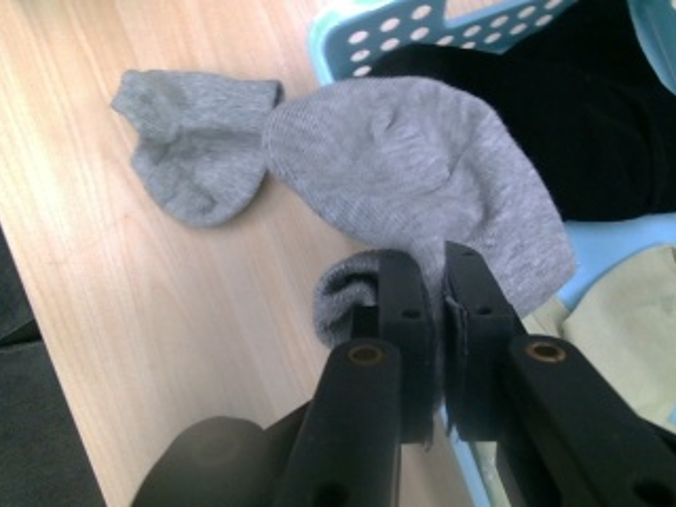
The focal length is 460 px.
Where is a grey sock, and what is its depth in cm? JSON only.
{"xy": [195, 113], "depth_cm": 24.0}
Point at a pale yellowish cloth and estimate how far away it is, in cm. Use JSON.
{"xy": [655, 322], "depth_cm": 25.9}
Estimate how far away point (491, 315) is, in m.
0.08
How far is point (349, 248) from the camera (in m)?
0.27
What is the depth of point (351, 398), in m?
0.06
